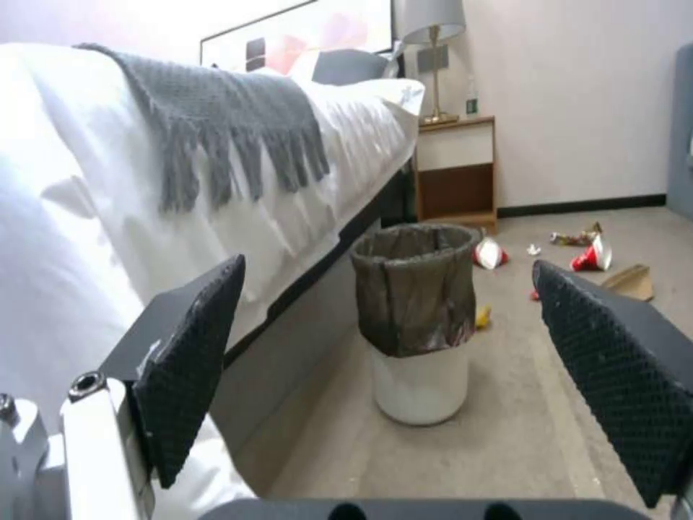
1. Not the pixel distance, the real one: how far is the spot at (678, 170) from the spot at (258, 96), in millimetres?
Straight line: 1915 mm.
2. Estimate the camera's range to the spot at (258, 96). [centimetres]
Maybe 59.2 cm.
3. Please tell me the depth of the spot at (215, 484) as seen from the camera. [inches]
I'd say 10.3 in.
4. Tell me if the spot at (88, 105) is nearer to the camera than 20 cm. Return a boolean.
false
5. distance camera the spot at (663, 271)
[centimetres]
110.1 cm or so.
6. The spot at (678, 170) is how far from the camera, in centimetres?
Approximately 156.7 cm.
